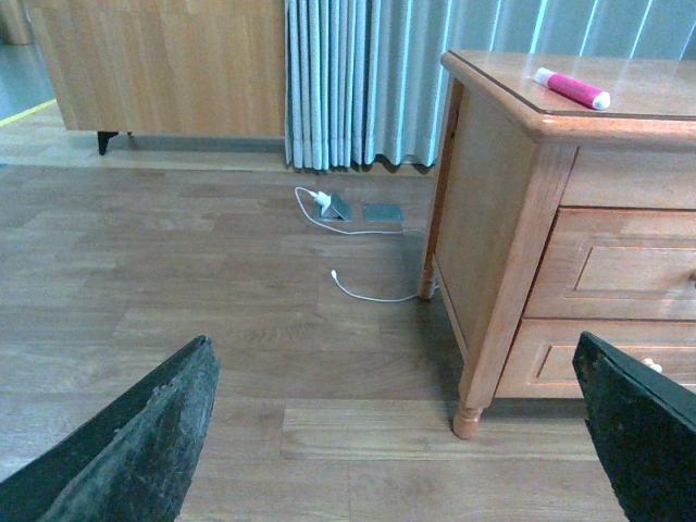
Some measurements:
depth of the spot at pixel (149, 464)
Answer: Looks like 7.6 cm.
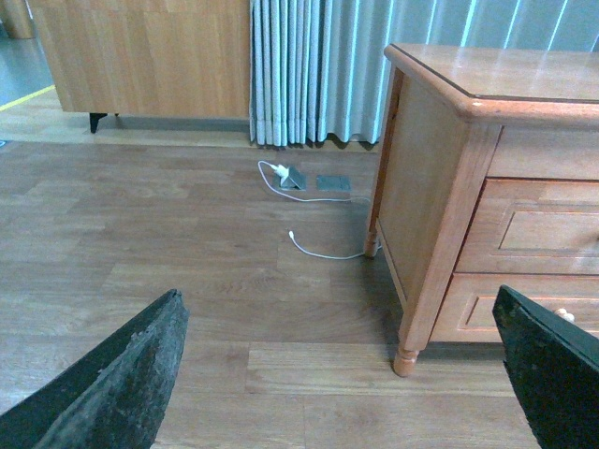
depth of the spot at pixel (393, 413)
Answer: Looks like 63.1 cm.
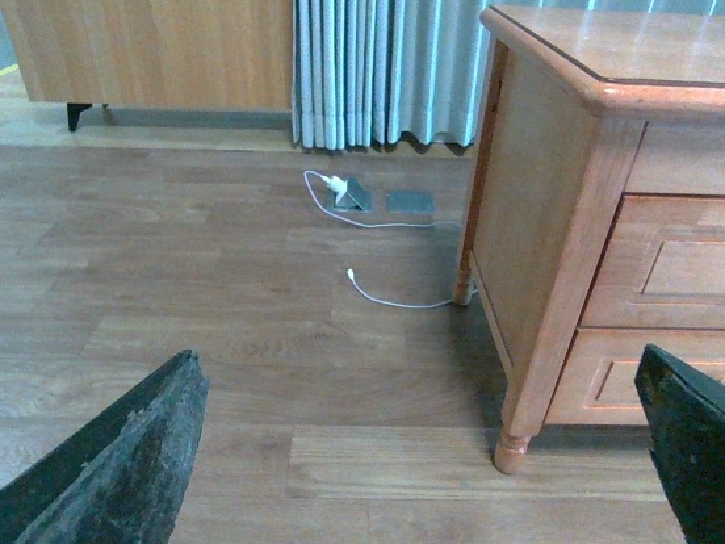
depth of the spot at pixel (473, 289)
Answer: Looks like 101.2 cm.
